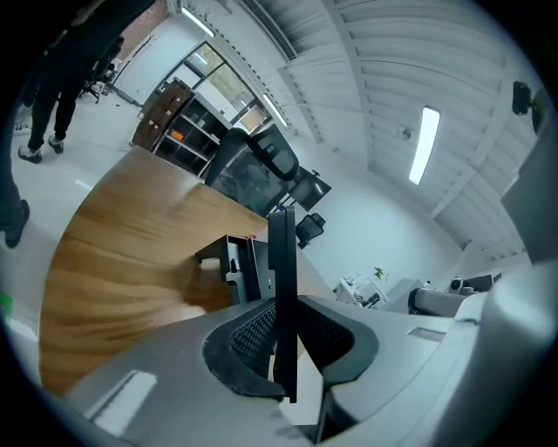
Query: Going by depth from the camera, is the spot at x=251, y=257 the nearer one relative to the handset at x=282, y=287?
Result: No.
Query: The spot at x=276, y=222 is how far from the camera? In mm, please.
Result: 104 mm.
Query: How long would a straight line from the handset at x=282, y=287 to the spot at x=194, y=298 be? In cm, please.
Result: 14.4 cm.
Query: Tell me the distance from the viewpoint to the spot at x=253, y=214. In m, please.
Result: 0.650 m.
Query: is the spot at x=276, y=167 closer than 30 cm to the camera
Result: No.
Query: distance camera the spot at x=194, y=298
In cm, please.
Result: 15.2 cm.
